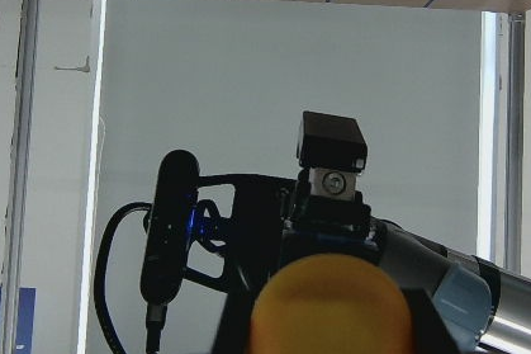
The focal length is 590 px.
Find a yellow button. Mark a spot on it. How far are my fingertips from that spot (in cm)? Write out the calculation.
Where the fingertips would meet: pixel (325, 325), depth ~ 16.0 cm
Yellow button: pixel (332, 334), depth ~ 13.8 cm
Ahead = object depth - fingertip depth = 13.8 - 16.0 = -2.2 cm
Right of the fingertips ~ 0.0 cm
Down from the fingertips ~ -0.6 cm
Total distance = sqrt(ahead**2 + right**2 + down**2) = sqrt((-2.2)**2 + 0.0**2 + (-0.6)**2) = 2.3 cm
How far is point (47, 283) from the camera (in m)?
2.431
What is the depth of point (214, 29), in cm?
246.4
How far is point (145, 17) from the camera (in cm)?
247.0
